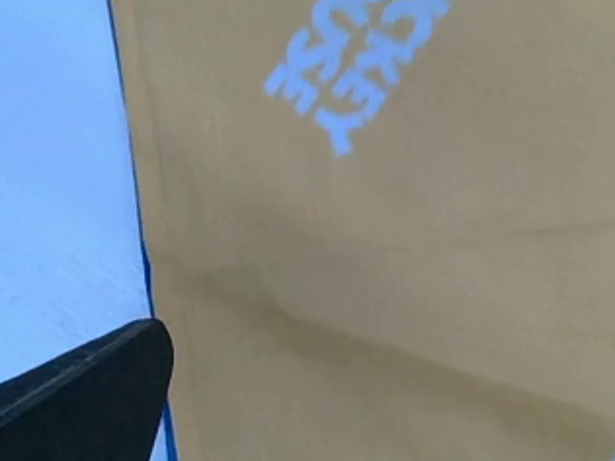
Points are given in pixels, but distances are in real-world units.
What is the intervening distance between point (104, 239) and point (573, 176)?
0.239 m

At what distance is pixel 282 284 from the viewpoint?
38.8cm

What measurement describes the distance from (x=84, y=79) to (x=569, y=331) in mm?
276

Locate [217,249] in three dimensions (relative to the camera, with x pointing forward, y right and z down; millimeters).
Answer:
(384, -43, 9)

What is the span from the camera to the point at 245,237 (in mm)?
384

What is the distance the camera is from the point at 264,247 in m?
0.385

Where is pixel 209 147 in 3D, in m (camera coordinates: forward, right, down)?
(0.379, -0.046, -0.040)

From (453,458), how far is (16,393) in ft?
1.093

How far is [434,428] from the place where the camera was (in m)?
0.401

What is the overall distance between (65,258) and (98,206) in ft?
0.098

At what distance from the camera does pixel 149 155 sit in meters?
0.378

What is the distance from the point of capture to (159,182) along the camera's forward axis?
379 millimetres

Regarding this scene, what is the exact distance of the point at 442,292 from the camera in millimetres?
392

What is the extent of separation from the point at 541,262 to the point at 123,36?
0.771 ft

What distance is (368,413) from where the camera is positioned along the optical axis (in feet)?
1.306

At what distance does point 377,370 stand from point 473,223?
9.1 cm

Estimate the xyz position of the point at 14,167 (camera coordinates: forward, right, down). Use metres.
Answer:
(0.381, -0.135, -0.029)

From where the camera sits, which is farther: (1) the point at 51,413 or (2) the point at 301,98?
(2) the point at 301,98

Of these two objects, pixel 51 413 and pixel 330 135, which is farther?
pixel 330 135

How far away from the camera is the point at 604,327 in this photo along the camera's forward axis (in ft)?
1.311
